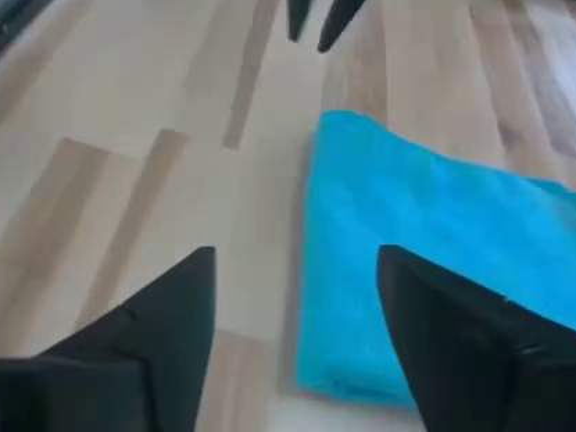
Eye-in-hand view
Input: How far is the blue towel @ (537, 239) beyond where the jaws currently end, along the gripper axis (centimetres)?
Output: Approx. 13.3 cm.
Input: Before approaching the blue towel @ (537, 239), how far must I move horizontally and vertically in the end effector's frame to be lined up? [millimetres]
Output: Right: 152 mm, down: 63 mm.
